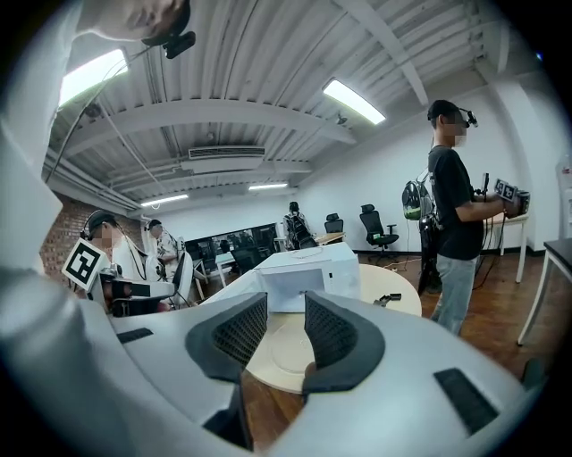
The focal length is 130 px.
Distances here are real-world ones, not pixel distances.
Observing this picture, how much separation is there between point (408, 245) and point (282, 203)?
400.1 centimetres

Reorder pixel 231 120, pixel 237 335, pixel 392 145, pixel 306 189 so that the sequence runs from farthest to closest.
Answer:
pixel 306 189, pixel 392 145, pixel 231 120, pixel 237 335

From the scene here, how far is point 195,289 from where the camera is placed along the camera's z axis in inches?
103.94

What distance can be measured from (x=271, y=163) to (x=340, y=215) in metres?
2.406

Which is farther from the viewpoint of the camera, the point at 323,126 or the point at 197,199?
the point at 197,199

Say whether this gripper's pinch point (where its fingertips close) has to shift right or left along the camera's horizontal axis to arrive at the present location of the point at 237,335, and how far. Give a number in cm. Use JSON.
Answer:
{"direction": "left", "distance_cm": 2.1}

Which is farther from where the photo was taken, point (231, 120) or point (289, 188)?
point (289, 188)

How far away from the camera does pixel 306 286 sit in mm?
760

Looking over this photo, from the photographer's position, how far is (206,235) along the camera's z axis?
3.801 meters

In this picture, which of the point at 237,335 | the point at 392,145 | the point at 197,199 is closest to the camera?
the point at 237,335

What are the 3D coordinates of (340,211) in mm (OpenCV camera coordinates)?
(1534, -400, 3562)

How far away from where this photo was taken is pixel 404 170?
6.417ft

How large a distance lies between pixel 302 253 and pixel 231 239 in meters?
3.864

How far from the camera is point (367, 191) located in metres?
2.753

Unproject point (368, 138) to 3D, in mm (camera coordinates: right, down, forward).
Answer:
(1823, -1904, 2345)

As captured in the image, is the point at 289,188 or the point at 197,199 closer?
the point at 197,199

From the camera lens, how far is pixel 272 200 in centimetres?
472.5

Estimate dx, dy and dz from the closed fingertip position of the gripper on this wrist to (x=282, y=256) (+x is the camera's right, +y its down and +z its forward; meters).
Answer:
(-0.002, 0.113, 0.622)

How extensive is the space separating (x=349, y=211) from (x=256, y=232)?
115.52 inches

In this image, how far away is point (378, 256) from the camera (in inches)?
103.85

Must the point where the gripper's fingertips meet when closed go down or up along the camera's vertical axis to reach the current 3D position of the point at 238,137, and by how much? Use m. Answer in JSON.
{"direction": "up", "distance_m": 1.777}

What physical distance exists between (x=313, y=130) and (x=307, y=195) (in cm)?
261.7

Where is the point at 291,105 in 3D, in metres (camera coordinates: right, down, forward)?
(0.118, -1.957, 1.753)

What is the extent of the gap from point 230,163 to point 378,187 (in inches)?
126.59

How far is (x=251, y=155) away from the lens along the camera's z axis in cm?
250.6

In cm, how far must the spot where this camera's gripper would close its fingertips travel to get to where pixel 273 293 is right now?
65.7

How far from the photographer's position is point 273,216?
4.773 m
